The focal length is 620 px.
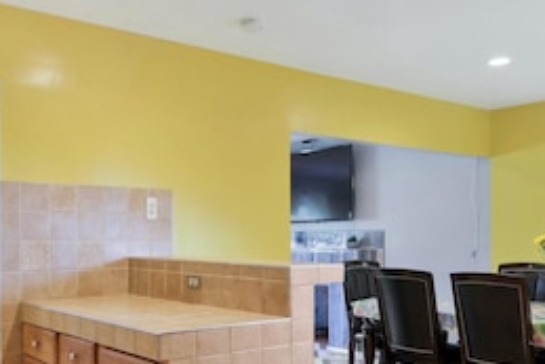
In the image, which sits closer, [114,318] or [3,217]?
[114,318]

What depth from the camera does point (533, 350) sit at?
137 inches

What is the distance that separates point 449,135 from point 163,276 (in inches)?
139

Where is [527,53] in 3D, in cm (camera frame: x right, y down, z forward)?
(167, -83, 441)

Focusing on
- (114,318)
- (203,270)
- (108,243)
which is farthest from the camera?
(108,243)

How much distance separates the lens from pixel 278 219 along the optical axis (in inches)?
170

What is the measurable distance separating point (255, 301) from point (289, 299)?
0.65 ft

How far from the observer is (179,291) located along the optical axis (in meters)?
2.95

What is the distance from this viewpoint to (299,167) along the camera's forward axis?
7.98m

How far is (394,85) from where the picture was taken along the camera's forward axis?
5.17m

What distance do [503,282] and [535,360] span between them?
0.49 meters

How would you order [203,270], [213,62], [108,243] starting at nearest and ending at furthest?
[203,270] → [108,243] → [213,62]

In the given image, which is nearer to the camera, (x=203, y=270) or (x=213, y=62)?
(x=203, y=270)

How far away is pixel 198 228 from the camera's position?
3.80m

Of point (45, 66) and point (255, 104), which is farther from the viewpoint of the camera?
point (255, 104)

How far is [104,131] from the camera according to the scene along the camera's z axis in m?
3.38

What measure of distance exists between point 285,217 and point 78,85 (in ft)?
5.64

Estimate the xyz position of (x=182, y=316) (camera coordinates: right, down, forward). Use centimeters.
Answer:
(-37, 54, 242)

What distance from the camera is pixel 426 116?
18.3 feet

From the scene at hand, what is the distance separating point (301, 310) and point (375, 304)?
242 centimetres

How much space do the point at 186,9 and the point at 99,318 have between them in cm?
175

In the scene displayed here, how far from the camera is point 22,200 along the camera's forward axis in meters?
3.00

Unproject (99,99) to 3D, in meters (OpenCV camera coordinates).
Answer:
(-0.96, -0.44, 3.40)
